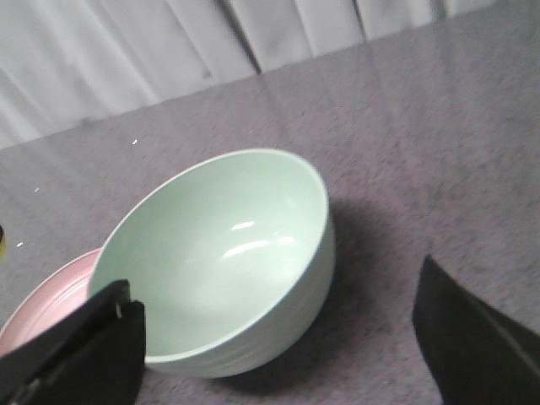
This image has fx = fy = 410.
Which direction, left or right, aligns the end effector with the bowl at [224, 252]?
Left.

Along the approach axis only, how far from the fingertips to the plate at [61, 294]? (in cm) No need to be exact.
30 cm.

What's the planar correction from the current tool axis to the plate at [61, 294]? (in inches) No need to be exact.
Left: 9 in, down: 8 in.

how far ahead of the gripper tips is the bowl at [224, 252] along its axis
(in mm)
255 mm.

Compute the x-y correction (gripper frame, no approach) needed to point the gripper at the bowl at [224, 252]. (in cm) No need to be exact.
Left: 5 cm, down: 12 cm.

